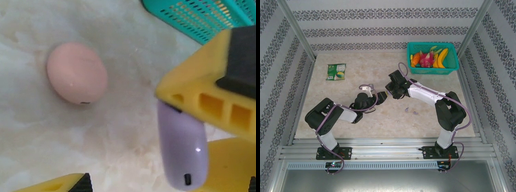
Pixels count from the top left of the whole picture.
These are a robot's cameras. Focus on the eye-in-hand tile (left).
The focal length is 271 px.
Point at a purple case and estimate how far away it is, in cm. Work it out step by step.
Position in the image: (182, 149)
Endpoints: (179, 111), (189, 190)
Size in the image = √((189 − 179)² + (190 − 111)²) = 80 px
True size ≈ 3.5 cm
Distance = focal length × true size / size in the image = 271 × 3.5 / 80 = 11.9 cm
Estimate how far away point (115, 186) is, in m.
0.207
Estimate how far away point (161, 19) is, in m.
0.404
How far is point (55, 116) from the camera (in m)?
0.190
